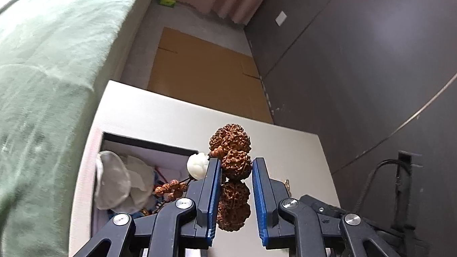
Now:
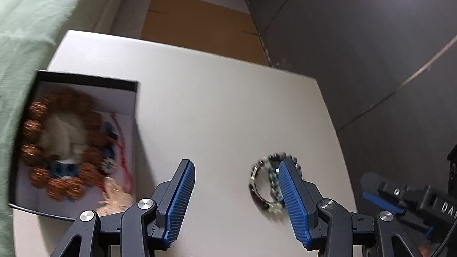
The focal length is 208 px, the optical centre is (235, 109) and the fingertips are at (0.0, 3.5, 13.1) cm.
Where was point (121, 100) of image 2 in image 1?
[166, 159]
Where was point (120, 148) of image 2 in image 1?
[170, 196]
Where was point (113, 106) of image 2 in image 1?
[157, 161]
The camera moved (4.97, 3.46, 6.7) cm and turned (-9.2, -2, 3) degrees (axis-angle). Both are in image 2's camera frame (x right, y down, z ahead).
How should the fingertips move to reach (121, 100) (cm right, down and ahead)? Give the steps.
Same point in image 1: (166, 159)
Lens distortion: too large to triangulate
Estimated depth ~ 17.4 cm
Right of the camera ~ -10.7 cm
Down from the camera ~ -0.9 cm
From the fingertips = (right, down, depth) - fingertips = (-10.7, -0.9, 17.4) - (0.0, 3.5, 13.1) = (-10.7, -4.4, 4.3) cm
If I closed now, would that point be between the fingertips? no
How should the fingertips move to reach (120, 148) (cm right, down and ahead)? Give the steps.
Same point in image 1: (170, 196)
Lens distortion: too large to triangulate
Estimated depth ~ 17.3 cm
Right of the camera ~ -10.9 cm
Down from the camera ~ 3.7 cm
From the fingertips = (right, down, depth) - fingertips = (-10.9, 3.7, 17.3) - (0.0, 3.5, 13.1) = (-10.9, 0.2, 4.2) cm
If I closed now, would that point be between the fingertips? no
